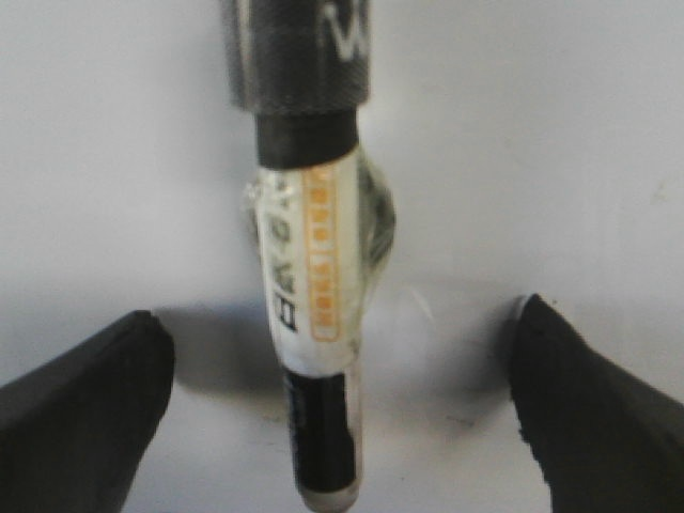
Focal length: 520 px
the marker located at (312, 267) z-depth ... 9 centimetres
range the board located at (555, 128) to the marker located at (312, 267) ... 6 centimetres
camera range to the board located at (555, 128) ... 10 centimetres
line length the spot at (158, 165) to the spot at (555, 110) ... 8 centimetres
